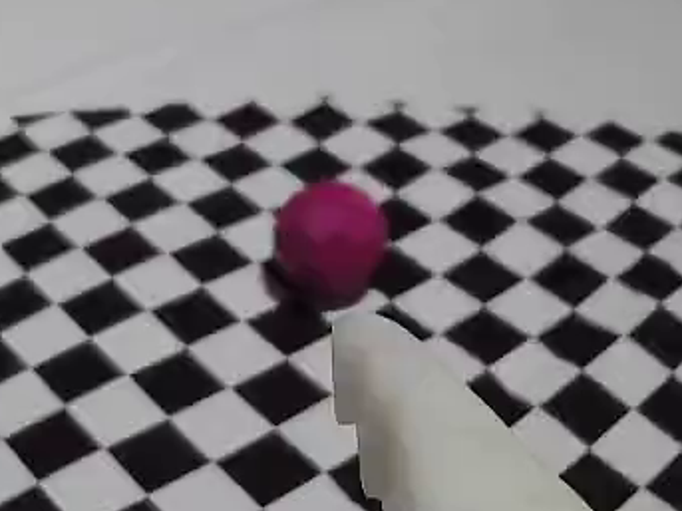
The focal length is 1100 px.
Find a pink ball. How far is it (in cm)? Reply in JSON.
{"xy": [331, 227], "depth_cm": 30.8}
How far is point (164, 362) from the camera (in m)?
0.30
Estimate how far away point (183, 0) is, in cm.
49.9
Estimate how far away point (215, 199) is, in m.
0.37
